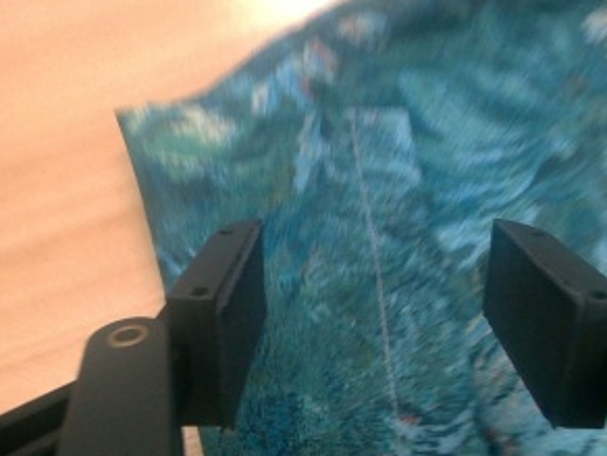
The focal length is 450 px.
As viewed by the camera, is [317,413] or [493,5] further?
[493,5]

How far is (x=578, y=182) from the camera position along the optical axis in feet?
0.421

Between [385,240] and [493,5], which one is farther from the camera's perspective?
[493,5]

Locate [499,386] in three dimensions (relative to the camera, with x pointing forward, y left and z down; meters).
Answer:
(0.109, -0.049, 0.040)

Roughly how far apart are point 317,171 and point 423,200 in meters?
0.032

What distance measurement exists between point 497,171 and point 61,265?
131mm

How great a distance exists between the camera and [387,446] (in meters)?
0.107

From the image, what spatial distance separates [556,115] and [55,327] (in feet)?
0.528

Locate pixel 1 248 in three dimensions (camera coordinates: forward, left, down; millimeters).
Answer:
(138, 88, 6)

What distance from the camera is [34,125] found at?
0.154 metres

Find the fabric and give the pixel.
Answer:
(416, 192)

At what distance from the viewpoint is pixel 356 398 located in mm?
111

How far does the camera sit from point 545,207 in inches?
4.98

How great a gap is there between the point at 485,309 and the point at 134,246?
10.0 cm

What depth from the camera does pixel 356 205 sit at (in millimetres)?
130

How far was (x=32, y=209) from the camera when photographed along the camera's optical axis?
142 mm

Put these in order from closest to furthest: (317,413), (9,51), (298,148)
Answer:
(317,413) < (298,148) < (9,51)

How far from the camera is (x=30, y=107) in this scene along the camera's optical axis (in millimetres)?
157
